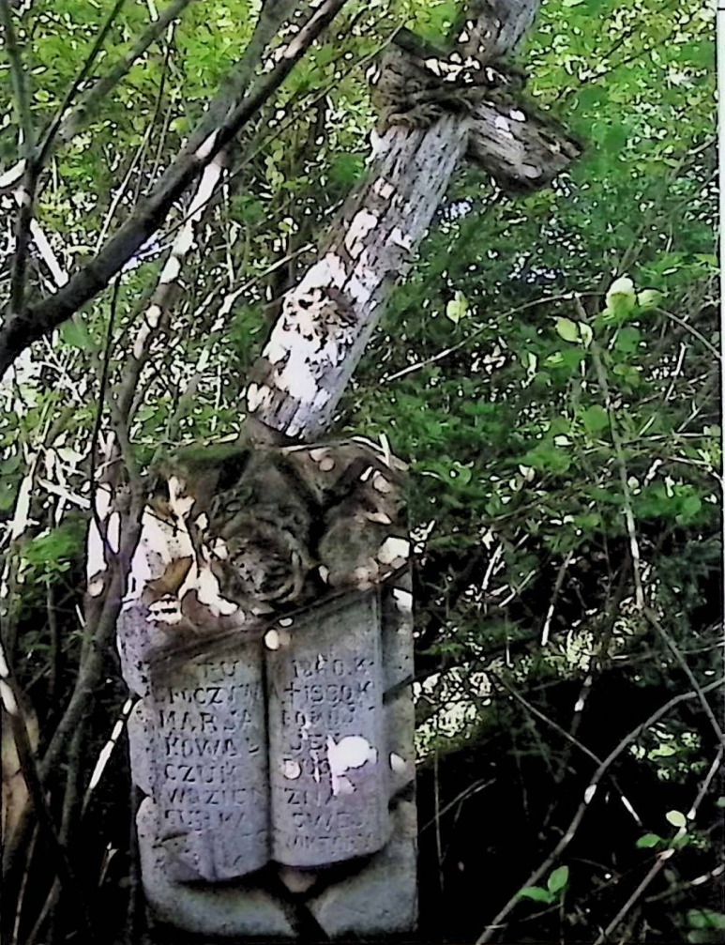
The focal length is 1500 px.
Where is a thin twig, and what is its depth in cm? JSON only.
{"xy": [621, 468], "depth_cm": 220.7}
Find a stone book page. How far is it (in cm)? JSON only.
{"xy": [328, 734], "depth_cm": 217.0}
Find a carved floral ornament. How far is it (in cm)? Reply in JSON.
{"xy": [266, 535], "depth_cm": 216.8}
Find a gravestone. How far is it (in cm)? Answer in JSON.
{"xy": [273, 693], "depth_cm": 217.4}
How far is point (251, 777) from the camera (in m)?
2.17
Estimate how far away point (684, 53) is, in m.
2.20
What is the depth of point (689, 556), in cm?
220.7
